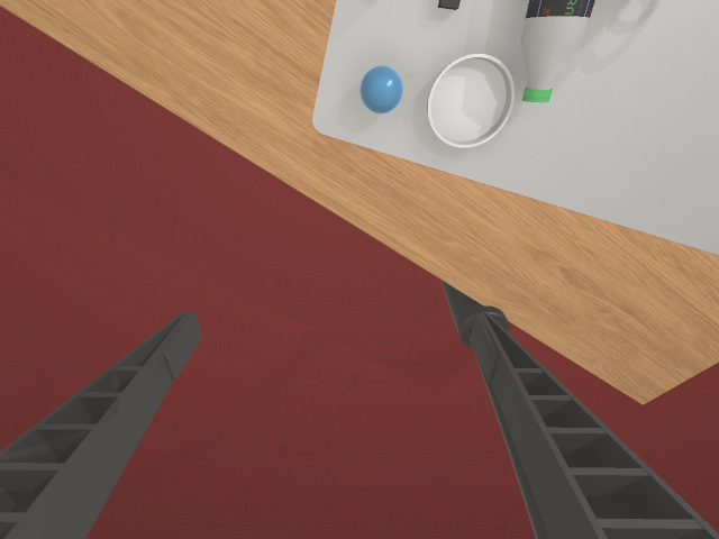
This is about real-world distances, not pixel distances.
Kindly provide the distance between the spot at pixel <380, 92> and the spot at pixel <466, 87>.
Around 11.9 cm.
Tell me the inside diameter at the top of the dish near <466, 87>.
Around 9.8 cm.
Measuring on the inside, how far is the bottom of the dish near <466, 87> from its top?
Around 1.5 cm.
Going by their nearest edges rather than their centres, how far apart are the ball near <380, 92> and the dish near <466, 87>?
Around 3.4 cm.
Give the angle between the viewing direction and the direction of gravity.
Around 32 degrees.
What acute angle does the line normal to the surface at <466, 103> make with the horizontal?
Around 90 degrees.
